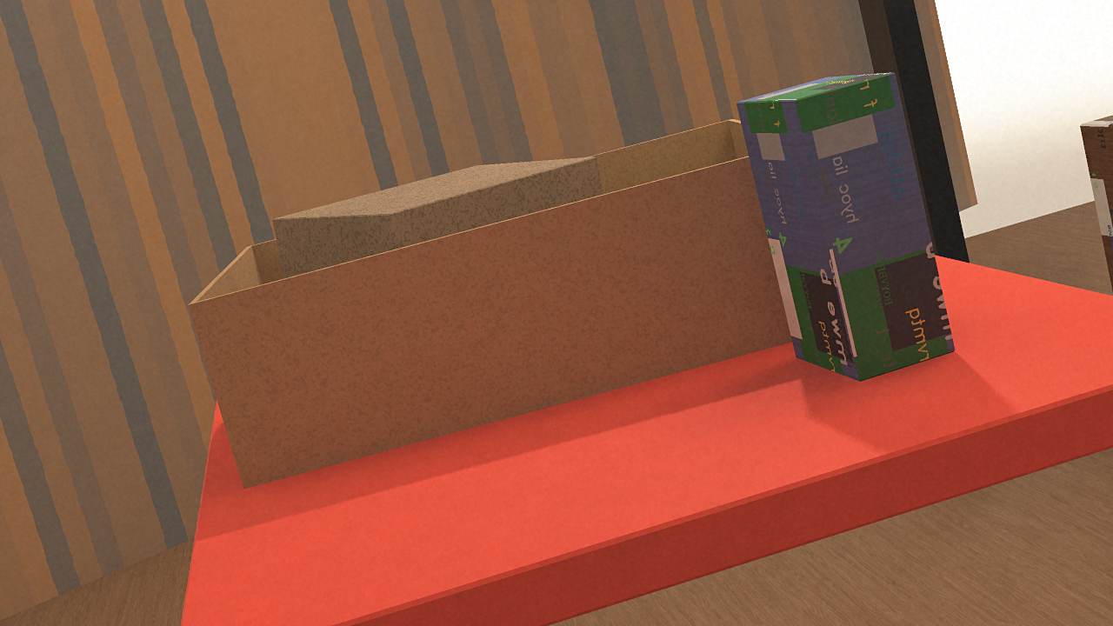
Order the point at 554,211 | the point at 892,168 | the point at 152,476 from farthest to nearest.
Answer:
the point at 152,476 > the point at 554,211 > the point at 892,168

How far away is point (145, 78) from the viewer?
14.371 ft

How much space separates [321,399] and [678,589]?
2223 mm

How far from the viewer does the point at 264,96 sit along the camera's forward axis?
4.591 metres

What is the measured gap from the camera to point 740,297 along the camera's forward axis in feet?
3.262

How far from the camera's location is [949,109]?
6352 millimetres

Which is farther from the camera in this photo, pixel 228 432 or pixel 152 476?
pixel 152 476

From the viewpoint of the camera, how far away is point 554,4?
520.4cm

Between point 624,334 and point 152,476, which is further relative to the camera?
point 152,476

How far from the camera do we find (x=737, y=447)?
0.807m

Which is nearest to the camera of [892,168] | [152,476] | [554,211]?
[892,168]

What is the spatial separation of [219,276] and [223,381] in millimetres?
135

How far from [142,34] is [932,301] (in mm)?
3827

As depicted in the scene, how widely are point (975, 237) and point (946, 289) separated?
492.4cm

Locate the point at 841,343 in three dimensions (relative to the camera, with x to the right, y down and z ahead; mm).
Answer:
(157, 17, 878)

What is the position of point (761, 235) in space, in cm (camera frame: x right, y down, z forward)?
(12.7, -4.8, 98.9)

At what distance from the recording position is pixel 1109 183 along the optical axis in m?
3.381

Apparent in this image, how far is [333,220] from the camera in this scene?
1.059m

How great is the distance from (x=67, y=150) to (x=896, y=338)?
12.204 feet

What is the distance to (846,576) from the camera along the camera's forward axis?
2967mm

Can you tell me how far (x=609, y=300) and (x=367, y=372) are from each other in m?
0.156

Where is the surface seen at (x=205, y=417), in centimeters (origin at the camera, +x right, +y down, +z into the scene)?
(-98.5, 29.4, 447.6)

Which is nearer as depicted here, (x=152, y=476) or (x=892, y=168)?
(x=892, y=168)
